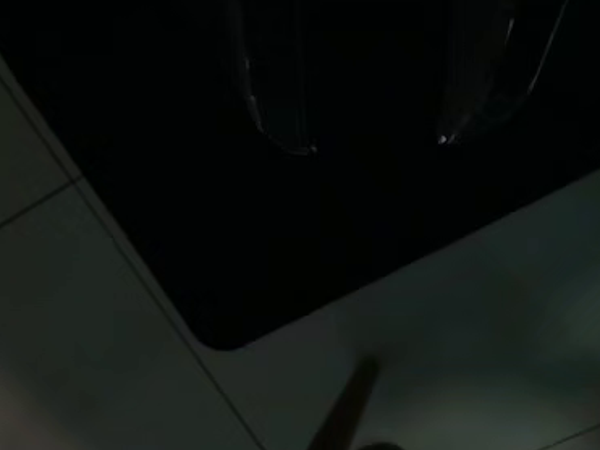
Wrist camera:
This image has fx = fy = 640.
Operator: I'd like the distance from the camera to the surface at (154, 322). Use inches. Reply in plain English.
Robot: The surface at (154, 322) appears at a camera distance of 29.5 in.
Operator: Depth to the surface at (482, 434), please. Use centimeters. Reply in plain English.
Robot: The z-distance from the camera to the surface at (482, 434) is 73.8 cm.
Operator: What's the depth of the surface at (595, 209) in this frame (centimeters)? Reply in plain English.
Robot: The estimated depth of the surface at (595, 209) from the camera is 62.3 cm.
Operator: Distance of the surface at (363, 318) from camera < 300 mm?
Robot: No
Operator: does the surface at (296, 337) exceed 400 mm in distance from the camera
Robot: Yes
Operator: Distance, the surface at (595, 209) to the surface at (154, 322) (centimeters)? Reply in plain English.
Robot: The surface at (595, 209) and the surface at (154, 322) sit about 48.9 cm from each other.
